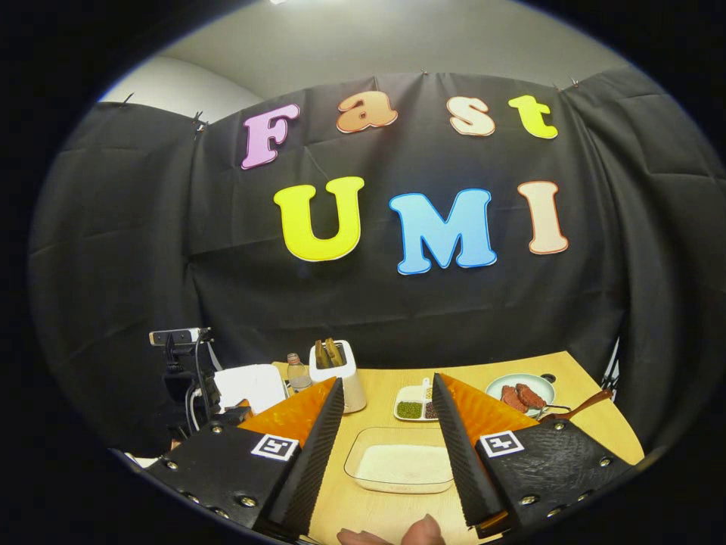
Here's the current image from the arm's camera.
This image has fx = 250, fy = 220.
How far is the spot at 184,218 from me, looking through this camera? 33.1 in
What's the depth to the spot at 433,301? 32.7 in
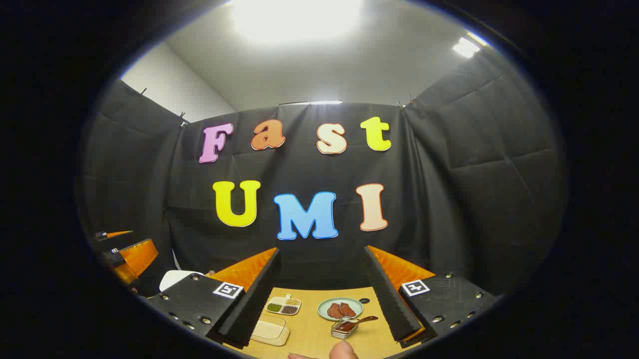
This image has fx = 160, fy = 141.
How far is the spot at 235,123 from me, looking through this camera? 39.2 in
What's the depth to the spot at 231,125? 38.5 in
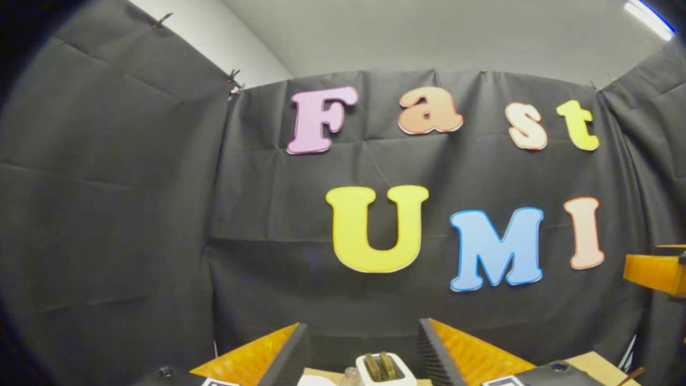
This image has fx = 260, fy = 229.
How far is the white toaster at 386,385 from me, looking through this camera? 18.4 in
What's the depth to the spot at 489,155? 33.2 in
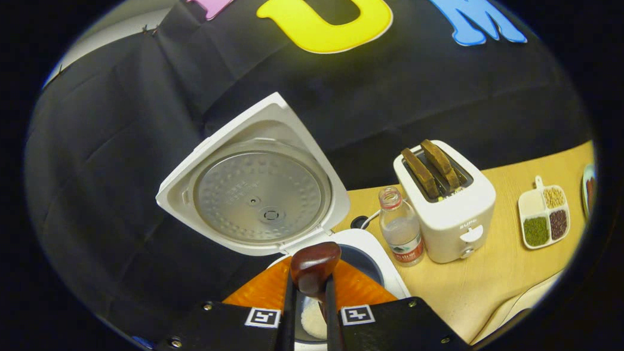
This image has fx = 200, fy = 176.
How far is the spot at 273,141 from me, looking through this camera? 8.0 in
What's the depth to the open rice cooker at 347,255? 11.0 in
